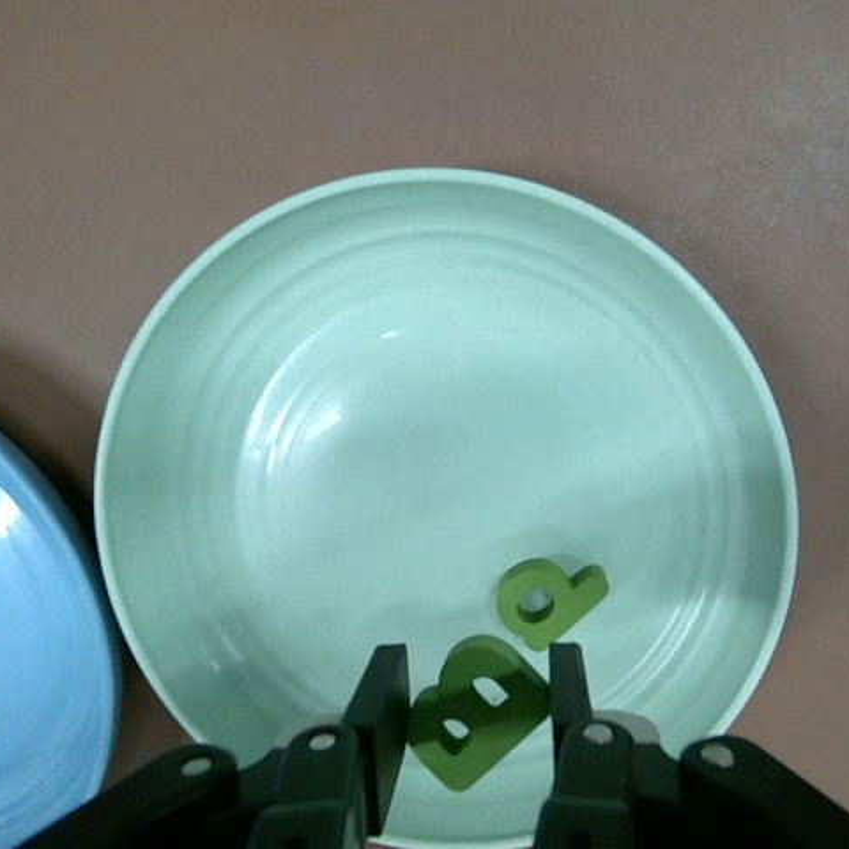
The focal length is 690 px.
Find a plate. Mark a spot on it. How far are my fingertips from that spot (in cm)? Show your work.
Where the fingertips would meet: at (476, 676), depth ≈ 16.4 cm
Plate: at (430, 379), depth ≈ 20.8 cm
Forward = object depth − fingertip depth = 20.8 − 16.4 = 4.4 cm
Right of the fingertips ≈ -1.7 cm
Down from the fingertips ≈ -7.4 cm
Distance = √(forward² + right² + down²) = √(4.4² + (-1.7)² + (-7.4)²) = 8.8 cm
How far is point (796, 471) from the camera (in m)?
0.208
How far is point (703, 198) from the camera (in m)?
0.197
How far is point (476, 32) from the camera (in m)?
0.194
